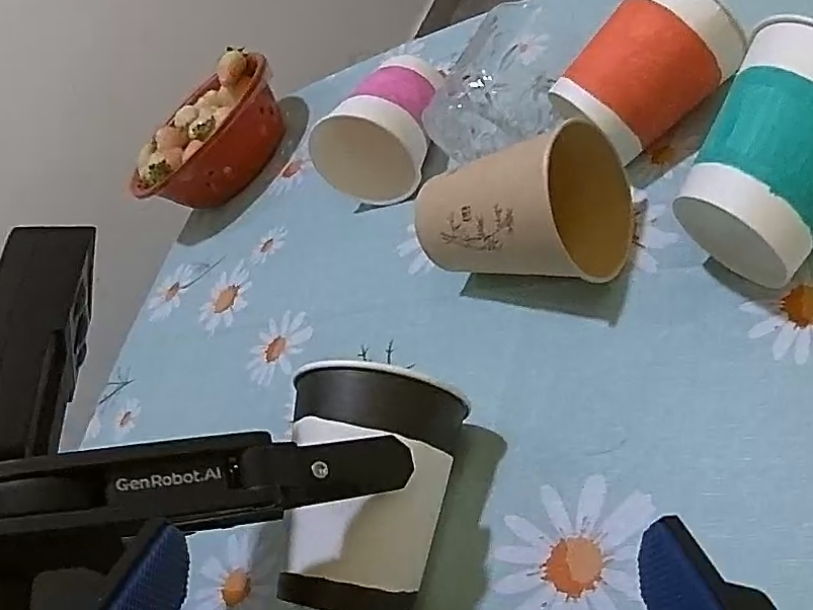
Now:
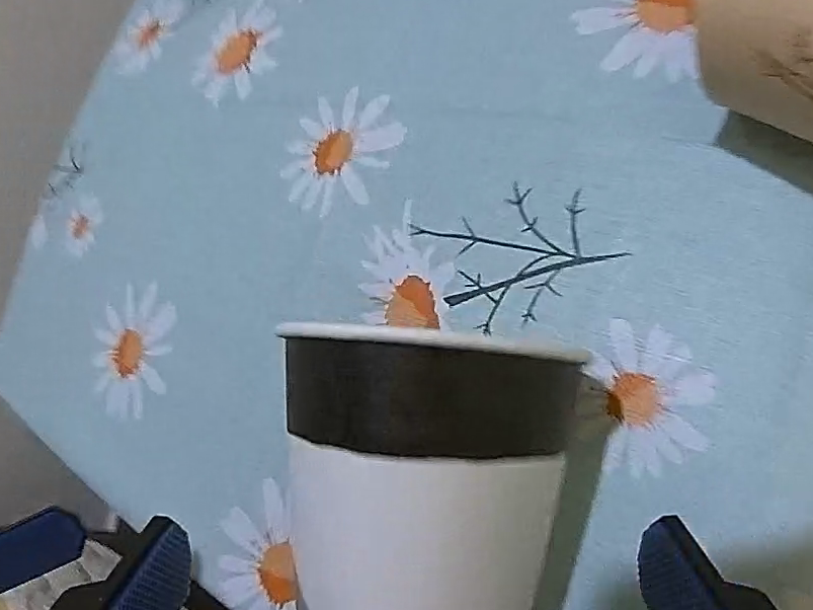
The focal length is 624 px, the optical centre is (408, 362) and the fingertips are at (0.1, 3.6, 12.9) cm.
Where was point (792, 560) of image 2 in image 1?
[509, 501]
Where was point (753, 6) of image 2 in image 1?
[432, 211]
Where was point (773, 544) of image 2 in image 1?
[496, 496]
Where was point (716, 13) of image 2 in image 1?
[421, 221]
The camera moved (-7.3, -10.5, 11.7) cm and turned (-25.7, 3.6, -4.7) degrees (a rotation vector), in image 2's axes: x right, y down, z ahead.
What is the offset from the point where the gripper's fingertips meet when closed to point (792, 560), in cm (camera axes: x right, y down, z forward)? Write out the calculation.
Match in image 1: (509, 501)
Lens distortion: too large to triangulate
Estimated depth ≈ 13.0 cm
Right of the camera ≈ 9.7 cm
Down from the camera ≈ 5.0 cm
Offset = (right, down, depth) - fingertips = (9.7, 5.0, 13.0) - (0.1, 3.6, 12.9) = (9.6, 1.4, 0.1) cm
Would the fingertips close on that exact spot? no
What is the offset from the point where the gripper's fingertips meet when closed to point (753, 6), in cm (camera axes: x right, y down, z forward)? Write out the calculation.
Match in image 1: (432, 211)
Lens distortion: too large to triangulate
Estimated depth ≈ 11.0 cm
Right of the camera ≈ 8.0 cm
Down from the camera ≈ -8.2 cm
Offset = (right, down, depth) - fingertips = (8.0, -8.2, 11.0) - (0.1, 3.6, 12.9) = (7.9, -11.8, -1.9) cm
Would the fingertips close on that exact spot? no
